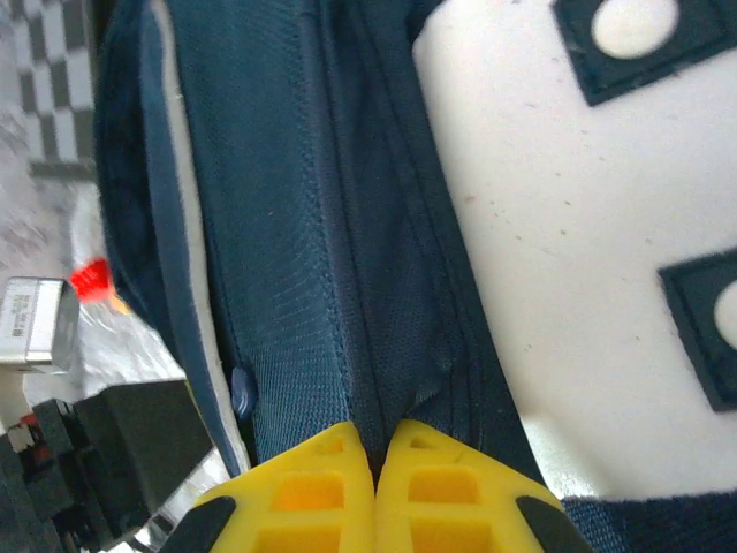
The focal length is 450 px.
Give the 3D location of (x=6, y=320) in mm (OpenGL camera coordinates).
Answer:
(-168, -20, -205)

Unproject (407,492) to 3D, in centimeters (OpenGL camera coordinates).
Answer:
(0.6, -3.2, -6.7)

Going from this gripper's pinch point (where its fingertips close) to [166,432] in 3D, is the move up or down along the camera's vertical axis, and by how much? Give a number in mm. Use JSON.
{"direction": "down", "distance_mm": 35}

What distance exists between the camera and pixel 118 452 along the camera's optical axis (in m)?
0.195

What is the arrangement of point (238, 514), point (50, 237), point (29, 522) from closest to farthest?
point (238, 514), point (29, 522), point (50, 237)

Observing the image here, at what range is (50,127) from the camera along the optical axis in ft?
1.298

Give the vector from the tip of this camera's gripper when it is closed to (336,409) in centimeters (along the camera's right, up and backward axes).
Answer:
(-0.9, 0.5, -1.0)

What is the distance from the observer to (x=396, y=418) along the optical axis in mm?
87

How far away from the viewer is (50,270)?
52.9 centimetres

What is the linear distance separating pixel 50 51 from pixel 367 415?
17.57 inches

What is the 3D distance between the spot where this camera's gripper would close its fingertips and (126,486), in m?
0.157

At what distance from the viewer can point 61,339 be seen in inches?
8.58

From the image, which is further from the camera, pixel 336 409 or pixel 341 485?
pixel 336 409

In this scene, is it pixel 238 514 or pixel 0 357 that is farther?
pixel 0 357

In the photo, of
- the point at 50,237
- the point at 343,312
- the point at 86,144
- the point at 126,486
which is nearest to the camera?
the point at 343,312

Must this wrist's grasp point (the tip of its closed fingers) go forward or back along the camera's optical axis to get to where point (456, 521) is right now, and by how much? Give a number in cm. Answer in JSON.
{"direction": "back", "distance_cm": 3.5}

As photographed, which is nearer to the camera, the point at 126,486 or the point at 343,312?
the point at 343,312

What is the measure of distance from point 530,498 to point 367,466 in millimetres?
25

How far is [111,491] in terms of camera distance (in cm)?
19.1

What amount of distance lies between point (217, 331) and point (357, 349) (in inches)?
3.25

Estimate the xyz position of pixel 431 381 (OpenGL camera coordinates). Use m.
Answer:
(0.013, -0.023, -0.097)

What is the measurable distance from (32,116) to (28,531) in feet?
1.313

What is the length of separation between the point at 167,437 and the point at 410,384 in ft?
0.515

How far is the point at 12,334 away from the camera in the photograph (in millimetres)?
204

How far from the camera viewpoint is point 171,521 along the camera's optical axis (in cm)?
45.2

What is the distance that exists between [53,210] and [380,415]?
58.5cm

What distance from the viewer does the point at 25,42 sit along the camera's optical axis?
401mm
